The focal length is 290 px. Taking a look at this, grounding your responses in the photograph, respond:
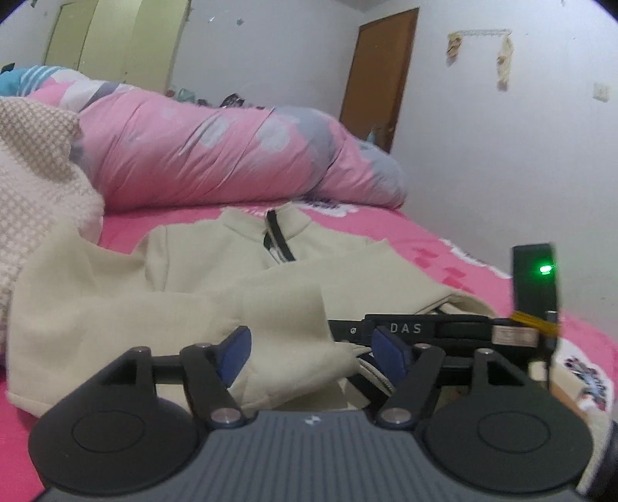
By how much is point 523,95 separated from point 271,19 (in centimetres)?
220.8

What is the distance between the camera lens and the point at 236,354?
11.4 centimetres

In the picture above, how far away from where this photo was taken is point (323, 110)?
2511 mm

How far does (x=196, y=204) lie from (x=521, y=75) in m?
1.66

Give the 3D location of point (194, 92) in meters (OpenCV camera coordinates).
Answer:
(-1.023, -1.498, 2.057)

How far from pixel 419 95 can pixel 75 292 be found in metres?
2.13

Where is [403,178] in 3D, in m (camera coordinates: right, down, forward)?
(0.342, -0.308, 0.985)

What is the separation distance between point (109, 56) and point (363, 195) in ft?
7.53

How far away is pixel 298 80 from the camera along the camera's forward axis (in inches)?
90.49

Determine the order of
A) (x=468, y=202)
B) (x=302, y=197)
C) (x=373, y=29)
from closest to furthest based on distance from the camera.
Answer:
(x=302, y=197)
(x=468, y=202)
(x=373, y=29)

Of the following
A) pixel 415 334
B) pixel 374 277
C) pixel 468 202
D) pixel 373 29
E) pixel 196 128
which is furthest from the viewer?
pixel 373 29

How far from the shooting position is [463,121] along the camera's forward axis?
1363 mm

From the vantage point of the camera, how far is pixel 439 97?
1502 mm

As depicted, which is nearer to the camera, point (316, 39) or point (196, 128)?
point (196, 128)

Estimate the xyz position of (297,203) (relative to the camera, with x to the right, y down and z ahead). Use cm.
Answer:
(-3.4, -15.8, 76.5)

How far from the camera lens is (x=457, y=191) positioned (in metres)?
1.45

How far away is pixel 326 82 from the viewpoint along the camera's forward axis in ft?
7.79

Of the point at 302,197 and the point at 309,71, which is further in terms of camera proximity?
the point at 309,71

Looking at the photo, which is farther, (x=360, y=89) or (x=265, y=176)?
(x=360, y=89)

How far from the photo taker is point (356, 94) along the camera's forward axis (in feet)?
7.46

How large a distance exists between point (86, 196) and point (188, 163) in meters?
0.23

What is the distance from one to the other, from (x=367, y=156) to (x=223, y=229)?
0.67m

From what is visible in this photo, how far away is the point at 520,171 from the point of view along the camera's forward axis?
1075 millimetres
